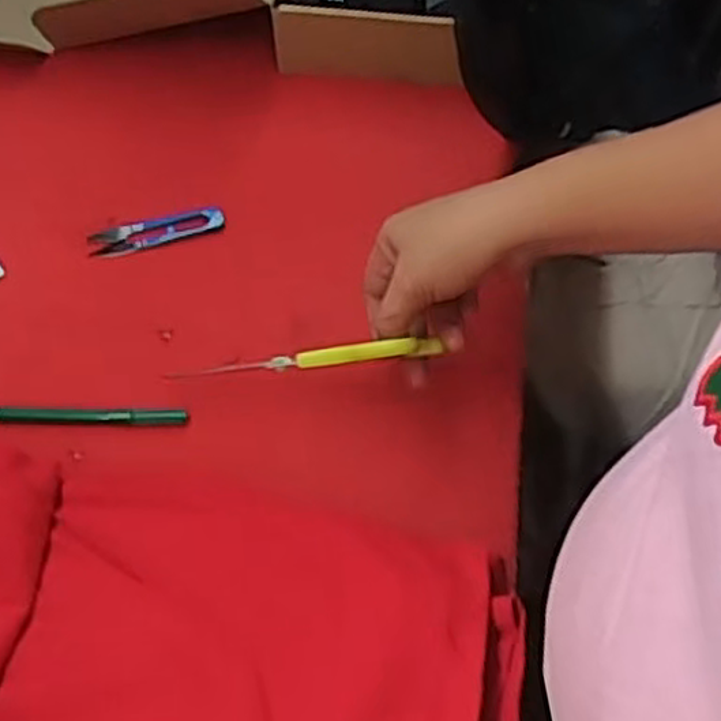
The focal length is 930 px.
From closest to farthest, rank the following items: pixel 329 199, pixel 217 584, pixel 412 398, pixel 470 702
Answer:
pixel 470 702 → pixel 217 584 → pixel 412 398 → pixel 329 199

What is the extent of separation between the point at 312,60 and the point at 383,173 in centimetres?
11.9

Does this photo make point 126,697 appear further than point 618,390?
No

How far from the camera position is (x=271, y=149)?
71.8 centimetres

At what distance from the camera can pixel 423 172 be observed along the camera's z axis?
0.731m

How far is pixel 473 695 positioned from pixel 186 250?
378 millimetres

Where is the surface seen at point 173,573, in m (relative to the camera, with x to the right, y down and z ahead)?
(-0.112, 0.128, 0.559)

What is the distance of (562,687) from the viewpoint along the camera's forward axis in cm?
40.6

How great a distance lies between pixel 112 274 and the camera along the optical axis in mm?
685

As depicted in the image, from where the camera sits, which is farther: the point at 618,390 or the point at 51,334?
the point at 618,390

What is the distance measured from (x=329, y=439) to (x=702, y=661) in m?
0.358

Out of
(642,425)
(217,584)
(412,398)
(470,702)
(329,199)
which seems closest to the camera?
(470,702)

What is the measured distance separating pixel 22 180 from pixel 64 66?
12.0cm

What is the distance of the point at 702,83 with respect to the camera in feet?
2.686

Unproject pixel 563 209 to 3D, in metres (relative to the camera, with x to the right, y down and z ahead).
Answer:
(0.112, -0.084, 0.512)

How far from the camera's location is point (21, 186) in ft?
2.272

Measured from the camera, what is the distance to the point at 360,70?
76.7 centimetres

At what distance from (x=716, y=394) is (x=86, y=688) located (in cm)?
39.5

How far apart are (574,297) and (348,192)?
11.37 inches

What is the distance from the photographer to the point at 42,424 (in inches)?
24.40

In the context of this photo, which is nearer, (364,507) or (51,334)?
(364,507)

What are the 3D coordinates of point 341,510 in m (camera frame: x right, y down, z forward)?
(-0.012, 0.095, 0.588)

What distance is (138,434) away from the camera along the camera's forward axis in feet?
2.040
